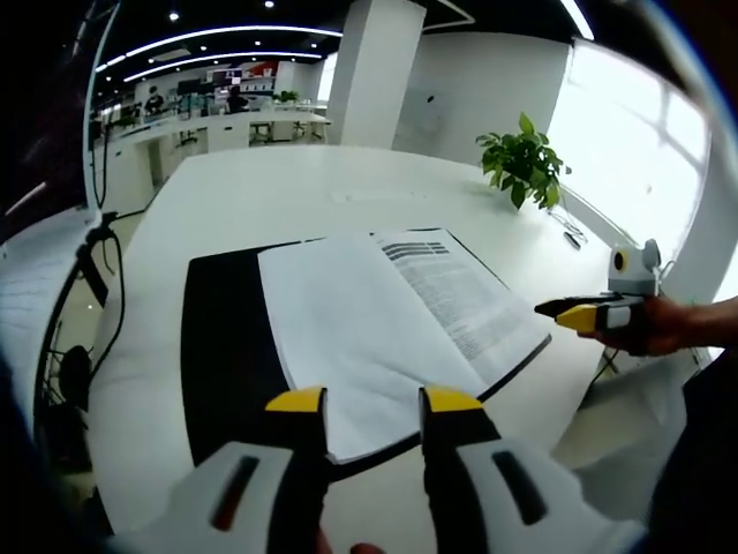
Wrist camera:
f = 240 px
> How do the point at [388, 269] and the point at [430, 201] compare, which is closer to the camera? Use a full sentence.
In the depth comparison of the point at [388, 269] and the point at [430, 201], the closer one is the point at [388, 269].
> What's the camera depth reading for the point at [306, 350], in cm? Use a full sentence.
The distance between the lens and the point at [306, 350] is 23.3 cm.
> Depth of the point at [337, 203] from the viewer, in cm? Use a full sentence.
The photo places the point at [337, 203] at a depth of 50.2 cm.
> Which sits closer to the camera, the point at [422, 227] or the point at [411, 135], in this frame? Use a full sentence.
In the comparison between the point at [422, 227] and the point at [411, 135], the closer to the camera is the point at [422, 227].
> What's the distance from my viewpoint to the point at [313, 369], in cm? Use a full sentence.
Along the camera's viewing axis, the point at [313, 369] is 21.9 cm out.
